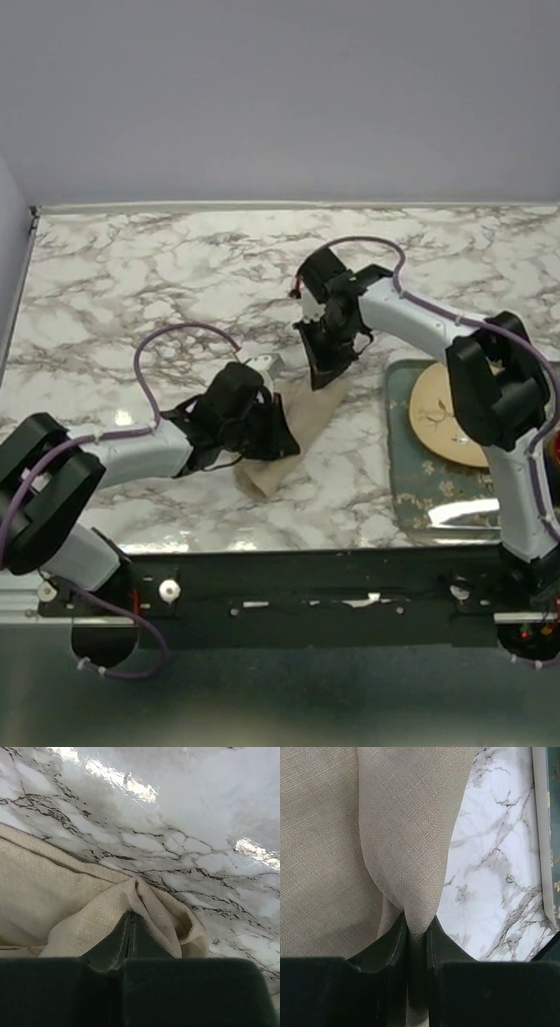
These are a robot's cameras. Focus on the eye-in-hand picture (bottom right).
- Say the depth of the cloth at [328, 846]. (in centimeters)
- ~13 cm
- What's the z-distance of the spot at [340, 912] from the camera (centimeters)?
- ~14 cm
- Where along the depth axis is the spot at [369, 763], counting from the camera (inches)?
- ~5 in
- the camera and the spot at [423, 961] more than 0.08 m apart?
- yes
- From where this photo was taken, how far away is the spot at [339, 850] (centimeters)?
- ~13 cm
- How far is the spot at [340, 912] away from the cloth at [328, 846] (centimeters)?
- ~4 cm
